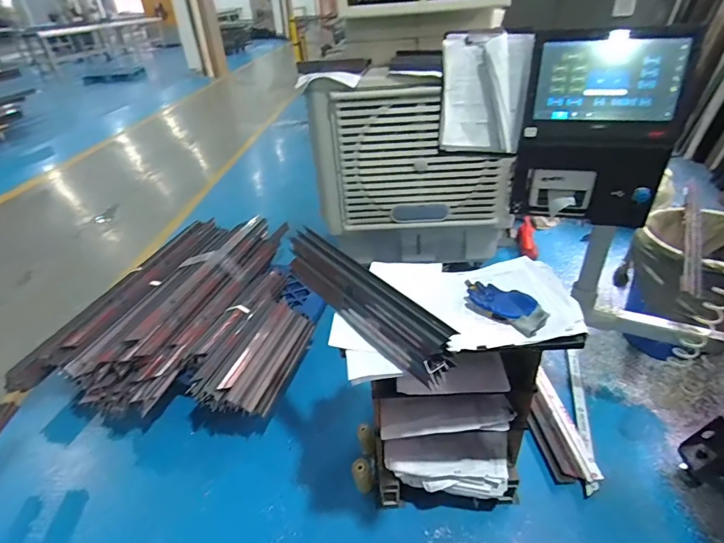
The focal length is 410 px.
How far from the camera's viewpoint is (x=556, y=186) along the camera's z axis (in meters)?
1.194

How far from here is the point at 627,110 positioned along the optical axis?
100.7 centimetres

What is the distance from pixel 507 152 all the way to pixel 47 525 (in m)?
2.013

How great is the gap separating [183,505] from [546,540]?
1.294 m

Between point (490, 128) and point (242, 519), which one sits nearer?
point (490, 128)

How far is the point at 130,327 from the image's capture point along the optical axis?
169.4 centimetres

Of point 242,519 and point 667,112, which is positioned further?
point 242,519

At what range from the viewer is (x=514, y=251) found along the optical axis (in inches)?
107.53

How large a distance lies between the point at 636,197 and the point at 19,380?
243.2 centimetres

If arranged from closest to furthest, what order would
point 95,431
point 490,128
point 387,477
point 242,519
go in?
point 490,128 < point 387,477 < point 242,519 < point 95,431

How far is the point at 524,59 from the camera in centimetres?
104.8

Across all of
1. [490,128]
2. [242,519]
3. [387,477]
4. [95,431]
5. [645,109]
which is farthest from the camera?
[95,431]

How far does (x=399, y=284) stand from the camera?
1333 mm

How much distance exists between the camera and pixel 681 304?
1.696 m

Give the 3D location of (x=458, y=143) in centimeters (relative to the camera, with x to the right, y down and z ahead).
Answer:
(27.9, -37.0, 119.1)

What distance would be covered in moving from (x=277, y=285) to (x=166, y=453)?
0.911 meters

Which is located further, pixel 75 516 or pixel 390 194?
pixel 390 194

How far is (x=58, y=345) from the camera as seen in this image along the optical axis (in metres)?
1.824

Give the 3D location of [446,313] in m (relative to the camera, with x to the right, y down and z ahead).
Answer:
(0.265, 0.132, 1.289)

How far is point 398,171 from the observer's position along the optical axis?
6.725ft

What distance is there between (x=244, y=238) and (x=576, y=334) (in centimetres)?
183.7

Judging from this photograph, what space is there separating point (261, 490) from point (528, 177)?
1470 millimetres

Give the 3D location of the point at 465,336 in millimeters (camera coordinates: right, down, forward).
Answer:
(312, 195, 1236)
